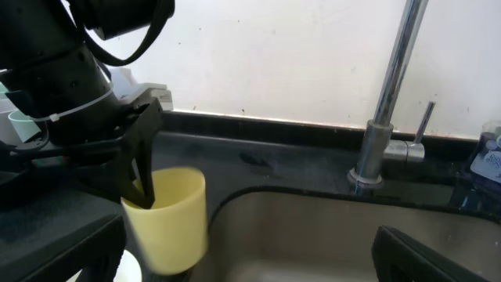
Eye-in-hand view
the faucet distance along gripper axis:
268 millimeters.
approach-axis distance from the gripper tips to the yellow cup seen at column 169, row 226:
89 millimeters.
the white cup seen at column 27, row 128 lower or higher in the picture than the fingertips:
Higher.
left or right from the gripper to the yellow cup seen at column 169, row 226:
Left.
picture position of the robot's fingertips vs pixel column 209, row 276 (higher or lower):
Higher.
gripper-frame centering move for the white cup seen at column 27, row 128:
Left: 335 millimeters / down: 83 millimeters.
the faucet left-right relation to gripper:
Right.
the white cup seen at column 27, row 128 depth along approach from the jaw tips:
267 millimeters.
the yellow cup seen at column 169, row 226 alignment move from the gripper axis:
Left: 71 millimeters / down: 91 millimeters.
